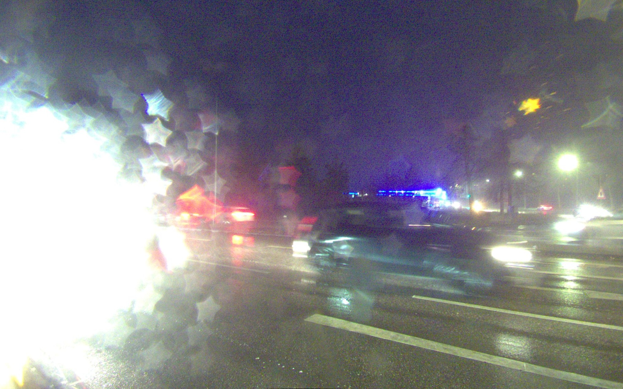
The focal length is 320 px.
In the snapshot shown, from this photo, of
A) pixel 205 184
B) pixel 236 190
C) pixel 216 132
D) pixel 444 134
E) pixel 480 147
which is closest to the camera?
pixel 216 132

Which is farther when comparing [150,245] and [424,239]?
[150,245]

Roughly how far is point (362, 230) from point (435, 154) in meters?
29.5

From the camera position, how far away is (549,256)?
9016mm

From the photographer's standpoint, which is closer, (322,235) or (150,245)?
(322,235)

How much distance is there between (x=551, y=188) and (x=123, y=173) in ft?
203

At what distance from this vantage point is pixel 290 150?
146 feet

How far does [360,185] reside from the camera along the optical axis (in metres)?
33.0

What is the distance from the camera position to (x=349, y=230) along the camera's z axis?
20.1 ft

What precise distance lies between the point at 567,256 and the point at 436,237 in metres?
6.35

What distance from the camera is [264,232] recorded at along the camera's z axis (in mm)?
15632

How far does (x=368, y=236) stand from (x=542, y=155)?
3581cm

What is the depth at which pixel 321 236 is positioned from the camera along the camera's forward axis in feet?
20.8

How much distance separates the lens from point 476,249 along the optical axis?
5.07m

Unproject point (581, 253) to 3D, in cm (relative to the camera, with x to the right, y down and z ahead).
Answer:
(754, 160, 889)

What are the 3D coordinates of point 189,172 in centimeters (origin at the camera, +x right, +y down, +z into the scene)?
(-1989, -349, 5521)

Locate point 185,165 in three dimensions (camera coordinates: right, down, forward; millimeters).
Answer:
(-20083, -4464, 53818)

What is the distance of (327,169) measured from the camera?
4184cm

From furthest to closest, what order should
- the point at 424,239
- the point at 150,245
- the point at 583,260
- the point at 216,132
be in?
the point at 150,245, the point at 216,132, the point at 583,260, the point at 424,239

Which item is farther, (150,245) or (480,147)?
(150,245)

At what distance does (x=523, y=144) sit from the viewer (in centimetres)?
3324

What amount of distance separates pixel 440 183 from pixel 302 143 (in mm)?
19331

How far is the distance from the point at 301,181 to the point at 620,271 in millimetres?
36941
